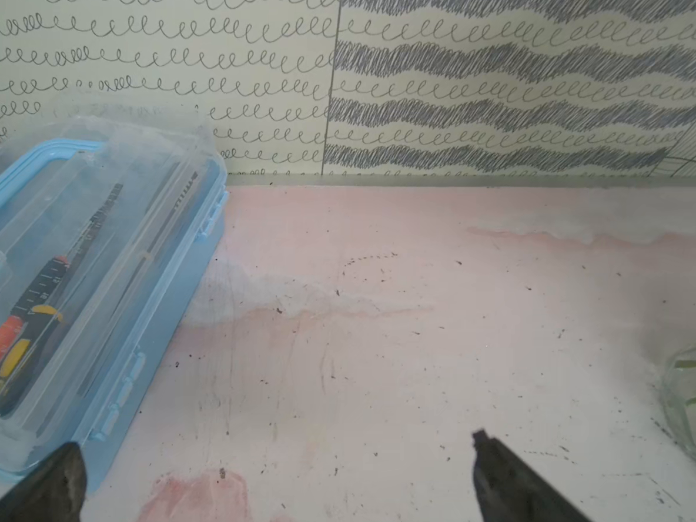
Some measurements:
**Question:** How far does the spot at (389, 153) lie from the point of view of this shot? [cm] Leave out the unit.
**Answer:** 48.4

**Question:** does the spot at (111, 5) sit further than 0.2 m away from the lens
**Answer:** Yes.

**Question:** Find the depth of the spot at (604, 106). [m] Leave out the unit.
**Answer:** 0.476

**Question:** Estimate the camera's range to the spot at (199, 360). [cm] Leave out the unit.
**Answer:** 31.1

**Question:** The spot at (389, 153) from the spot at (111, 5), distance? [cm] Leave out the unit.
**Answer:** 32.3

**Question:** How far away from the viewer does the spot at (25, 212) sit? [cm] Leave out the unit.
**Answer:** 22.3

